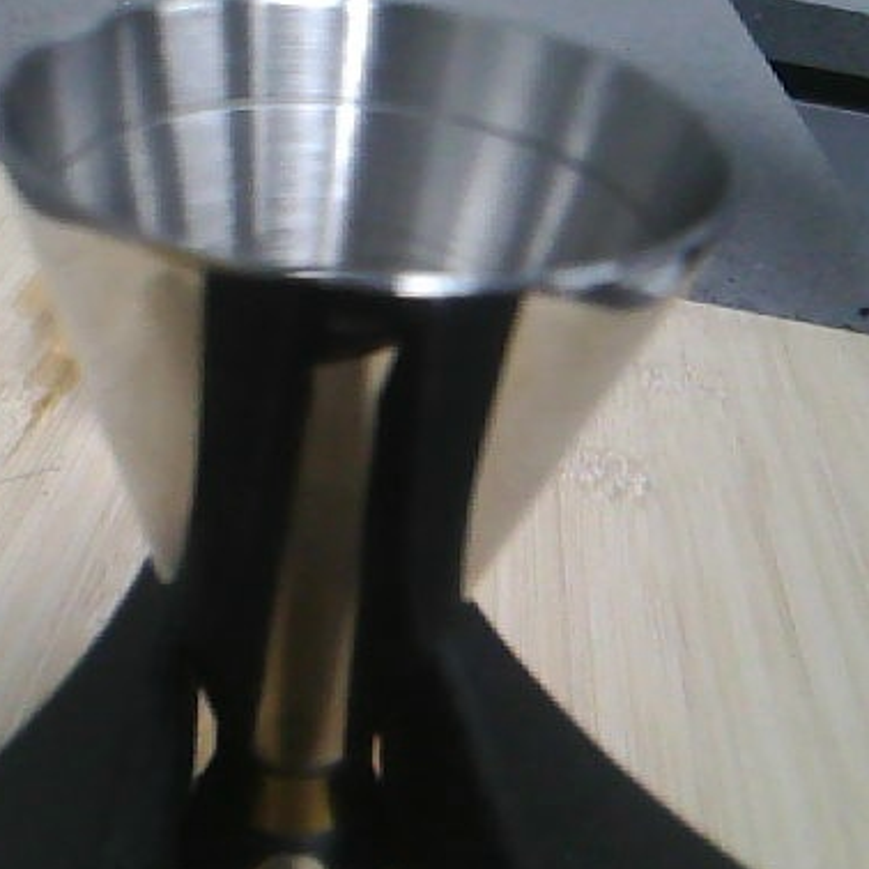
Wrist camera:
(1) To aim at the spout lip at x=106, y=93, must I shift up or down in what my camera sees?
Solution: Up.
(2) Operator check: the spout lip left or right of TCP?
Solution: Left.
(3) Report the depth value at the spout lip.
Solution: 8.6cm.
